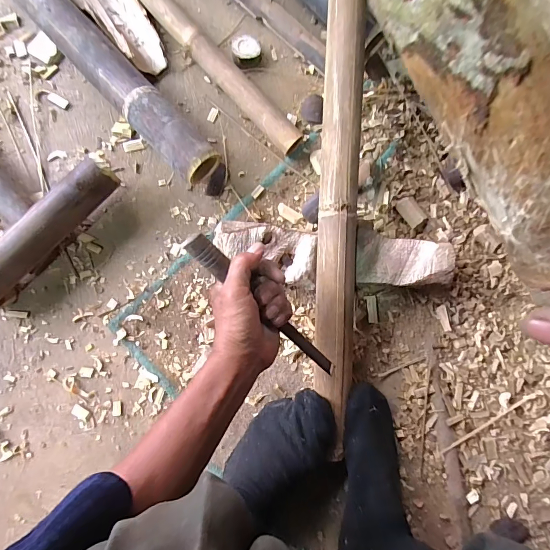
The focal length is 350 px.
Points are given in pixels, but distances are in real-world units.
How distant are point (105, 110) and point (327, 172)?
1.250 feet

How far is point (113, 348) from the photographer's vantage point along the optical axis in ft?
1.69

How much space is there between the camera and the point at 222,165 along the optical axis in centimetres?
55.3

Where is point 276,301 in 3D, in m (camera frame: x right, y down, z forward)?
(0.002, 0.030, 0.392)

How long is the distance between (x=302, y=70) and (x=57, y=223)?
45.1 centimetres

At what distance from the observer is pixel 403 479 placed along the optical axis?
0.50 m

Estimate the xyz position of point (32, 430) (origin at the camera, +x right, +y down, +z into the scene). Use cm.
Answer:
(-33.7, 21.6, 48.9)

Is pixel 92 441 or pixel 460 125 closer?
pixel 460 125

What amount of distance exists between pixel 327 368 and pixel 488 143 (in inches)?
13.29

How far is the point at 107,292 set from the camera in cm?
52.4

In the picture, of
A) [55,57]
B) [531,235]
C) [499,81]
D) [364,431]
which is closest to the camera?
[499,81]

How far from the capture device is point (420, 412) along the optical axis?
51.5 centimetres

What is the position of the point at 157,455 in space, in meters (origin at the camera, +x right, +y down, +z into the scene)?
(-0.099, 0.153, 0.298)

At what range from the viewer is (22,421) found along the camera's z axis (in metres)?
0.49

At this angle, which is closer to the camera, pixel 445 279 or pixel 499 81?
pixel 499 81

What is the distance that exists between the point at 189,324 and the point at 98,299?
0.14m

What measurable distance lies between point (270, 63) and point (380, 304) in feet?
1.43

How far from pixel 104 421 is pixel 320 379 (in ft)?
1.02

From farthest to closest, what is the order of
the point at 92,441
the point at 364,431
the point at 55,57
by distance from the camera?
the point at 55,57 > the point at 92,441 > the point at 364,431

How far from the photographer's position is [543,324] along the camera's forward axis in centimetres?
18.1

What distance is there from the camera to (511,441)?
516mm

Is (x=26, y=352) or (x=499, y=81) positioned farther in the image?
(x=26, y=352)

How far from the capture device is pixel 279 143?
541mm
